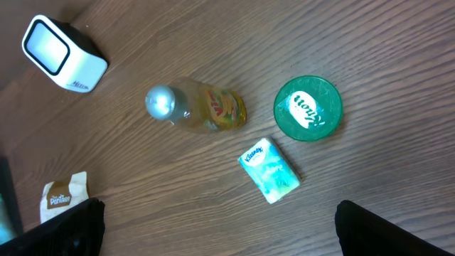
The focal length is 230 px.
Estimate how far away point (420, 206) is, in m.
0.253
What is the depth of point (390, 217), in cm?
26.5
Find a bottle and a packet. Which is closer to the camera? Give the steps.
Bottle: pixel (202, 107), depth ≈ 23.0 cm
Packet: pixel (263, 162), depth ≈ 29.8 cm
Depths: 23.0 < 29.8
Closer to the camera: bottle
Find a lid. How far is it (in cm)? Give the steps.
Location: (308, 104)
Opposite edges: (274, 108), (342, 108)
Size in pixels = 342 - 274 = 68 px
True size ≈ 6.3 cm
Depth = focal length * true size / size in pixels = 230 * 6.3 / 68 = 21.3 cm
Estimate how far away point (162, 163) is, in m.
0.403
